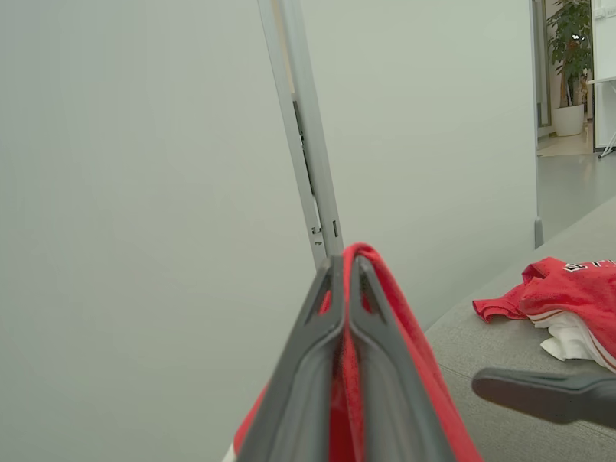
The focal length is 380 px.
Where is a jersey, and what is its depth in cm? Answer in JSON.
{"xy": [598, 306], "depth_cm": 42.7}
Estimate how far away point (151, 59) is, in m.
0.521
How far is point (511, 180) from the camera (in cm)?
123.9
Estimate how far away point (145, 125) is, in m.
0.527
